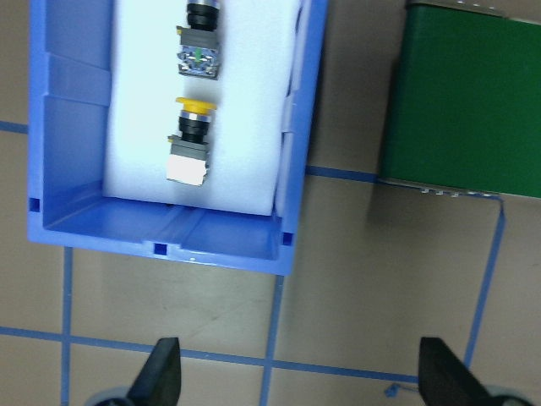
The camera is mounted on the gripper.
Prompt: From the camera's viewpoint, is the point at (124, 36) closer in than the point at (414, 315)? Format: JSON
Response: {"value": true}

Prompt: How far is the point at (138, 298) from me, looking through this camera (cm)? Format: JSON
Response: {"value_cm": 45.3}

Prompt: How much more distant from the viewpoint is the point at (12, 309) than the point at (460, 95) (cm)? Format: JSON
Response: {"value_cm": 10.5}

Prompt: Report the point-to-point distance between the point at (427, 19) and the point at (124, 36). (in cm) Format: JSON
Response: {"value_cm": 27.4}

